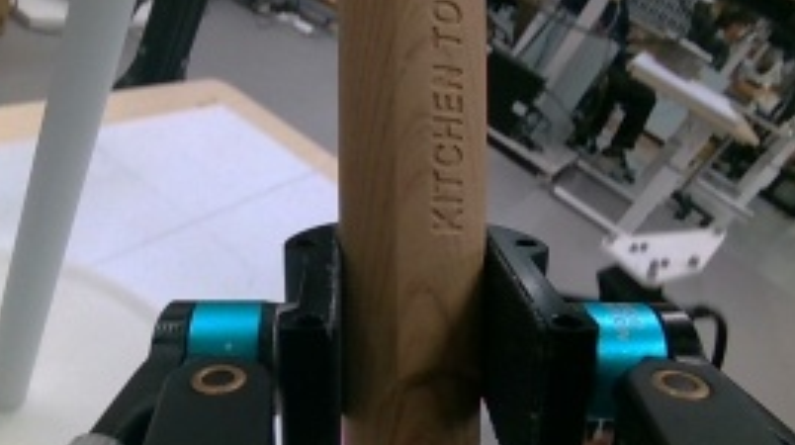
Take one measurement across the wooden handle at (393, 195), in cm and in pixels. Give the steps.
True size ≈ 1.7 cm
Endpoints: (342, 195), (482, 195)
Apparent size = 482 - 342 = 140 px
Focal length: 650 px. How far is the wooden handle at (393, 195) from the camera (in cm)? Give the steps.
Depth = focal length * true size / apparent size = 650 * 1.7 / 140 = 7.9 cm
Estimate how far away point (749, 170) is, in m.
4.575
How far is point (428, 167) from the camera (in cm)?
7.7
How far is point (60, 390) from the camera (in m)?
0.314
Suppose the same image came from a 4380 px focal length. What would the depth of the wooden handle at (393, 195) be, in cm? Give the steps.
Depth = focal length * true size / apparent size = 4380 * 1.7 / 140 = 53.2 cm
